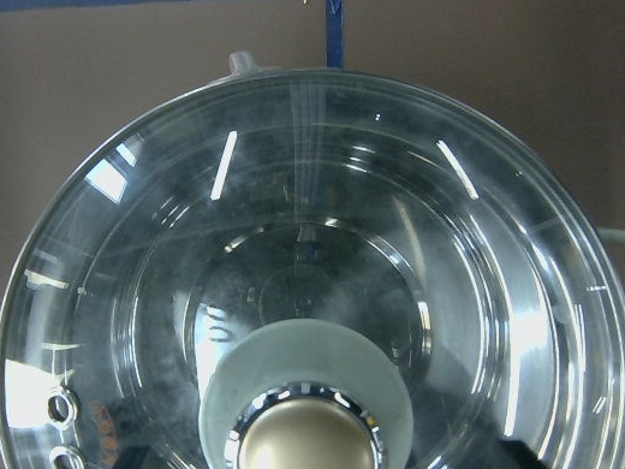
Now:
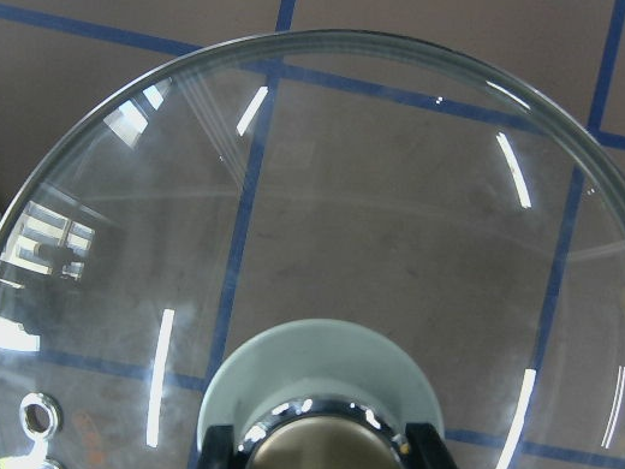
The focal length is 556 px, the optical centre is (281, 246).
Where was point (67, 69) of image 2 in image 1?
[501, 28]
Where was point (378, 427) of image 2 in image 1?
moved
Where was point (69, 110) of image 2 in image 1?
[511, 76]
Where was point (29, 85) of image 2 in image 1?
[459, 59]
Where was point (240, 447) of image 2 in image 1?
moved
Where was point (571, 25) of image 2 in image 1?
out of view
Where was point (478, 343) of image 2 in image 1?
out of view
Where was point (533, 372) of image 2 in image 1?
out of view
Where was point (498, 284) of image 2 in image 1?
out of view
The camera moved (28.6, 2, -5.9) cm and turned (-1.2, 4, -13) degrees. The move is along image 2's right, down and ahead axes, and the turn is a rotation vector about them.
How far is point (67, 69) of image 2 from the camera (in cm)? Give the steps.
Same point in image 1: (501, 28)
Lens distortion: small
Without the rotation = (501, 28) rotated by (1.2, -4, 13) degrees = (502, 71)
Disparity in x = 502 - 67 = 435 px
Pixels from centre = 502 - 281 = 221 px
Depth = (focal length · move right - pixels from centre · move ahead) / disparity = (556 · 28.6 - 221 · (-5.9)) / 435 = (15901.6 - (-1303.9)) / 435 = 17205.5 / 435 = 39.6 cm
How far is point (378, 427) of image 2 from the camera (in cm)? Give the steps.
Same point in image 1: it moved, so can't triangulate
Depth by eye ≈ 13.4 cm
